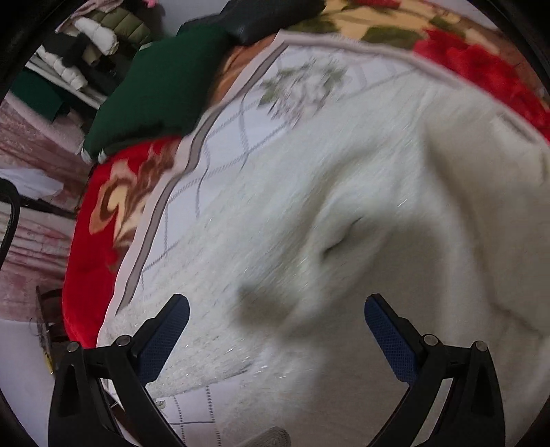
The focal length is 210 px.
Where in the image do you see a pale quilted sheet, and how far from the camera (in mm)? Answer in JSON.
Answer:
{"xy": [220, 151], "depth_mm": 240}

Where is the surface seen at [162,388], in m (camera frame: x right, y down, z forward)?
(-0.153, 0.209, 0.189)

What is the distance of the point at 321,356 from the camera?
160 mm

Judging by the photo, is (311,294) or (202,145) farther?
(202,145)

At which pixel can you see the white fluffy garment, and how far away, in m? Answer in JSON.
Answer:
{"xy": [361, 223], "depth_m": 0.171}

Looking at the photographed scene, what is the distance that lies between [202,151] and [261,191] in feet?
0.375

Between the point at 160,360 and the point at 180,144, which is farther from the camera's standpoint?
the point at 180,144

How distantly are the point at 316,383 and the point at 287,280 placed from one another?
10.5 centimetres

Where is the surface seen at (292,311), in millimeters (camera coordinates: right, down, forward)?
(13, 69, 173)

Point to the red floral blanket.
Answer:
(92,213)

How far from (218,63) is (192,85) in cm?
7.9

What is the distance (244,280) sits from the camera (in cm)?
18.5

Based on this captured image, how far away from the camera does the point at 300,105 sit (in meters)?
0.223

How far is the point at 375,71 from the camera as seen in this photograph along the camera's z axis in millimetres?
210

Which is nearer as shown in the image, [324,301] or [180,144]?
[324,301]

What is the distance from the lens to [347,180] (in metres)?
0.182

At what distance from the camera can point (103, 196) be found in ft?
0.951

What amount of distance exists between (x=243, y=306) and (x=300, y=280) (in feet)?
0.189

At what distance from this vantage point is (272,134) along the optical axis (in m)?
0.224

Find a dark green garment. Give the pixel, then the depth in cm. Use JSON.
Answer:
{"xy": [154, 89], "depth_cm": 23.9}

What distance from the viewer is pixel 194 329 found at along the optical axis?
0.191m
